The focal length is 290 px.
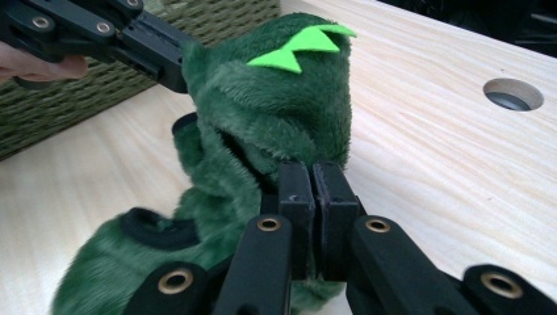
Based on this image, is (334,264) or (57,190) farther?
(57,190)

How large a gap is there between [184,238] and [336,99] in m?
0.131

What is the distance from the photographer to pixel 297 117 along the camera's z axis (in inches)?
4.06

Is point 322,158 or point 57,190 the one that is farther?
point 57,190

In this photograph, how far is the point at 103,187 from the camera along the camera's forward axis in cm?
25.4

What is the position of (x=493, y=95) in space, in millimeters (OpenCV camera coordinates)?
(222, -64, 292)

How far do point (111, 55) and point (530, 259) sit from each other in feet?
0.900

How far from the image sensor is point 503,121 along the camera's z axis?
256mm

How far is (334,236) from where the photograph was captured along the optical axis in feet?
0.249

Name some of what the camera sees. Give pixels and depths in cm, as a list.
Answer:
- green spikes [298, 46]: 9.7 cm
- fleece [276, 105]: 9.6 cm

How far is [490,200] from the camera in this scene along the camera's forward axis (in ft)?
0.691

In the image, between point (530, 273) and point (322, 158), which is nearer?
point (322, 158)

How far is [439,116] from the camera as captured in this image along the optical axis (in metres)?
0.268

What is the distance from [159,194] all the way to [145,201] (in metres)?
0.013

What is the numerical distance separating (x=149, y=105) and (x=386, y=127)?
9.96 inches

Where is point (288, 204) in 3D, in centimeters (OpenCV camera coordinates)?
(0.3, 1.2, 7.4)

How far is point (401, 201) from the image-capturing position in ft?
0.713

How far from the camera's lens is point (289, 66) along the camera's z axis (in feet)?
0.310
